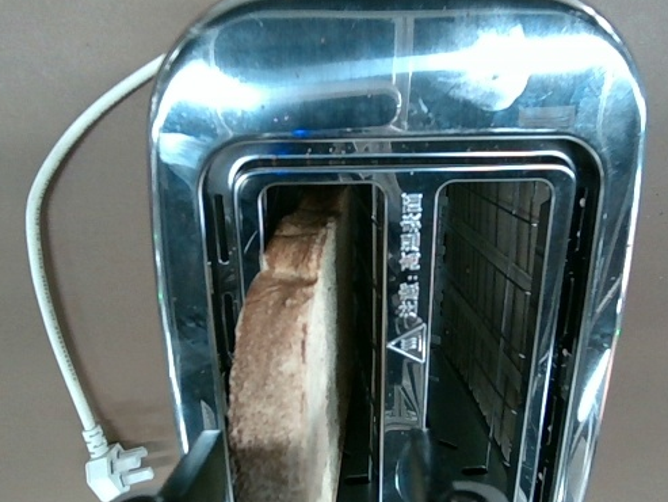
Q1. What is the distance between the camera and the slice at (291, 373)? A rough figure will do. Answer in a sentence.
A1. The estimated depth of the slice at (291, 373) from the camera is 128 mm.

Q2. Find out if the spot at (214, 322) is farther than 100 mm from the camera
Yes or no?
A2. Yes.

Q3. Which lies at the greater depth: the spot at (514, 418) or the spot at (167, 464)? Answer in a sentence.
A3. Of the pair the spot at (514, 418) and the spot at (167, 464), the one farther out is the spot at (167, 464).

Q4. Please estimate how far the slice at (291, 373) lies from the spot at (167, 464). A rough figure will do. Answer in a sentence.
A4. The segment joining the slice at (291, 373) and the spot at (167, 464) has a length of 314 mm.

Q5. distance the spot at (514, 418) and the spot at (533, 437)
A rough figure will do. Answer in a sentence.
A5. The actual distance between the spot at (514, 418) and the spot at (533, 437) is close to 9 mm.

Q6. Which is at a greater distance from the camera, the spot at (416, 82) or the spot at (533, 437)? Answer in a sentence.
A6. Of the spot at (416, 82) and the spot at (533, 437), the camera is farther from the spot at (533, 437).

